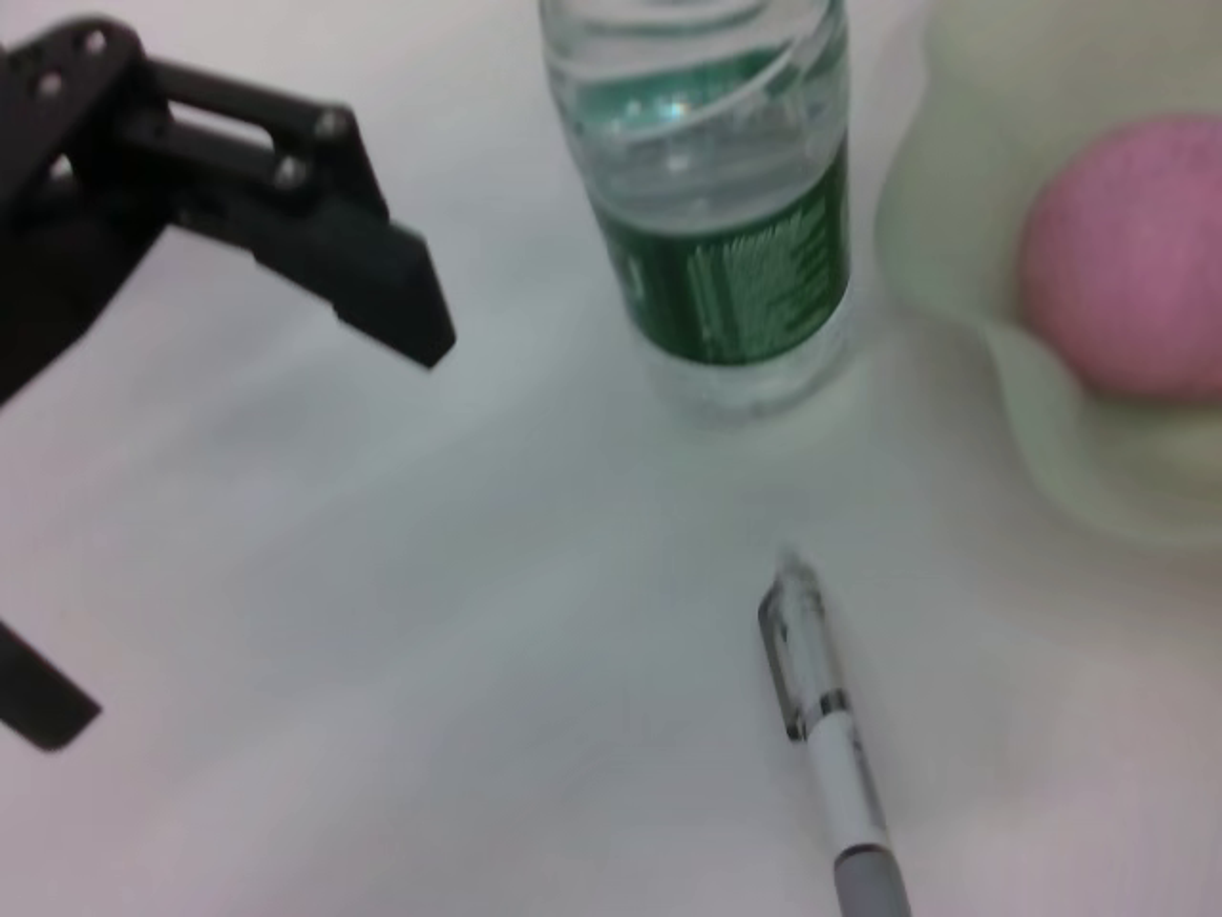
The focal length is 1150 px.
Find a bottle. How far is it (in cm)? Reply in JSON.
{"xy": [701, 106], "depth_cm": 21.2}
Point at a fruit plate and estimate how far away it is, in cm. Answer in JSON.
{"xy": [1033, 77], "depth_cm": 29.5}
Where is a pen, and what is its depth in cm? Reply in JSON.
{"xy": [804, 667], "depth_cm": 26.0}
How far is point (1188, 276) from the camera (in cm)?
24.5
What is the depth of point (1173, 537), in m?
0.221
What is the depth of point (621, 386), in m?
0.322
